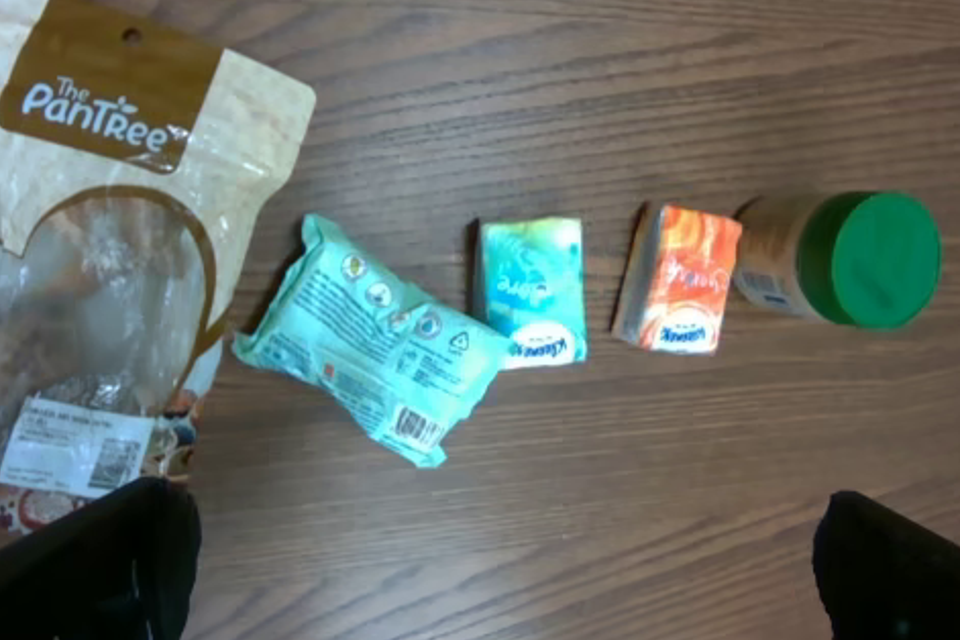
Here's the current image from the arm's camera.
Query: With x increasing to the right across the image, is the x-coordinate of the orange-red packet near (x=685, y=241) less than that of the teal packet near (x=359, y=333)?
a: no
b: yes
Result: a
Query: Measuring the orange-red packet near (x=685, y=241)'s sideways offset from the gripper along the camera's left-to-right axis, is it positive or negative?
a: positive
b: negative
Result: a
